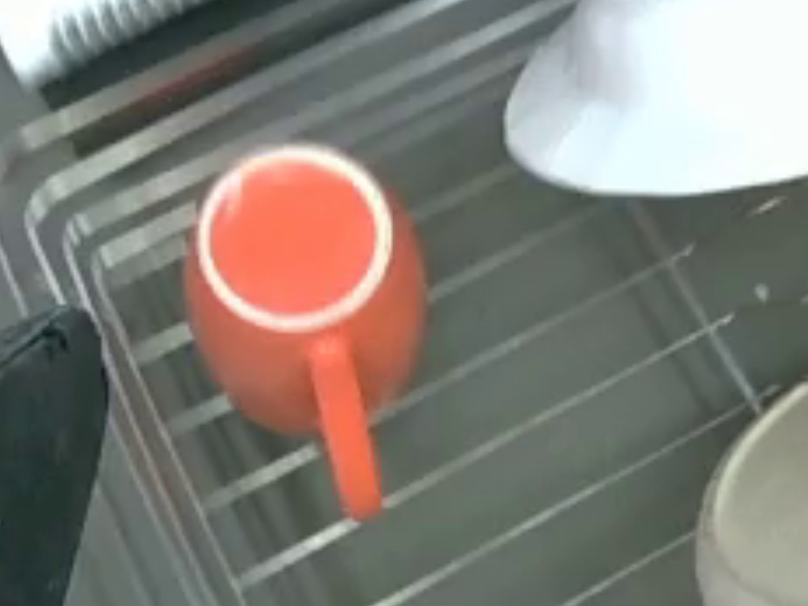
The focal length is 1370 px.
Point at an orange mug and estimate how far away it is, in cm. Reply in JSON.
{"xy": [306, 278], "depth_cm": 40.2}
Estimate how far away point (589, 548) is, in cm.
50.0
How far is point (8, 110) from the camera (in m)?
0.550
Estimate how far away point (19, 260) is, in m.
0.527
